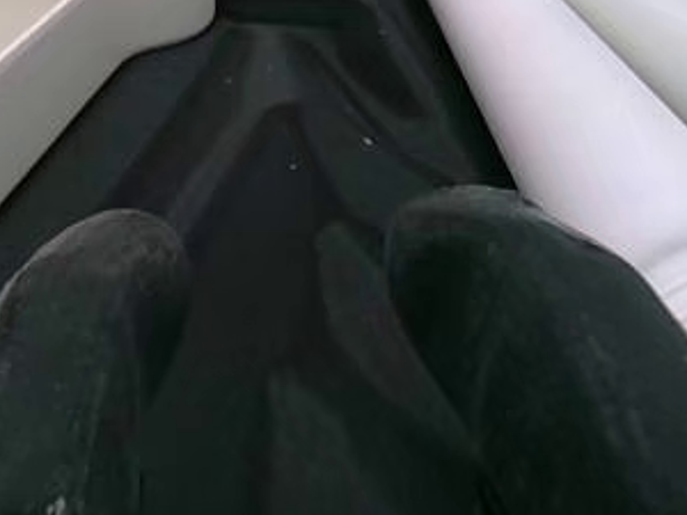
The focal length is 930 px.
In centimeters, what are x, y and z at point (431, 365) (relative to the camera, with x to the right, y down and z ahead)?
(0.9, 1.1, 9.9)

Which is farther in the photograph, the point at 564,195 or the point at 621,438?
the point at 564,195

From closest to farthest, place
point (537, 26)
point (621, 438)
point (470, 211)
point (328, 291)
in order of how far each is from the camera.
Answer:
point (621, 438) < point (470, 211) < point (328, 291) < point (537, 26)

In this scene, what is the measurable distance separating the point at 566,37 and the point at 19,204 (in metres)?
0.127

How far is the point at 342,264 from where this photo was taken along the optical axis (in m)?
0.174

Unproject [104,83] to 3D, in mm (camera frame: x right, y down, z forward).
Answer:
(-65, -47, 244)

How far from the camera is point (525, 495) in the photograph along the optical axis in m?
0.074

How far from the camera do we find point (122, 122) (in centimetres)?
22.7

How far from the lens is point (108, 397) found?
2.61 inches

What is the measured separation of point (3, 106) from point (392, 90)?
0.096 metres

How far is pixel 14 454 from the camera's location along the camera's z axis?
0.059 meters

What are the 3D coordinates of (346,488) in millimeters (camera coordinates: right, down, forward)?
(0, 31, 134)

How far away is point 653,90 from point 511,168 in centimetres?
3.2

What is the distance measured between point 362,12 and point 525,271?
0.673ft

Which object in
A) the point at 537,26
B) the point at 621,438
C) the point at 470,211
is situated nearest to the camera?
the point at 621,438

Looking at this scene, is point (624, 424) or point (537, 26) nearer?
point (624, 424)

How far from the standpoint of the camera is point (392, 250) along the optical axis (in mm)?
104

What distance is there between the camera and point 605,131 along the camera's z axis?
0.572 feet

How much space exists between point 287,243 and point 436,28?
113mm

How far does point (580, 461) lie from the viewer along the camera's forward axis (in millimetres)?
67

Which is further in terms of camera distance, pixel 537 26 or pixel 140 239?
pixel 537 26

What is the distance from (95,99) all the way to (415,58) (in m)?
0.086

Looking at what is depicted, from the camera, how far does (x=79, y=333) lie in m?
0.069
